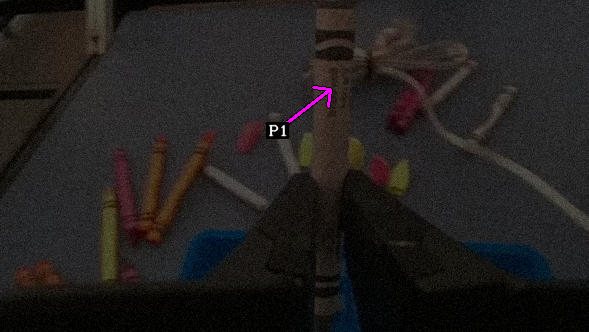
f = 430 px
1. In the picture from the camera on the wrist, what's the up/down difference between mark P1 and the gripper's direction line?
Up by 0.030 meters
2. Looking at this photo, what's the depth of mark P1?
0.094 meters
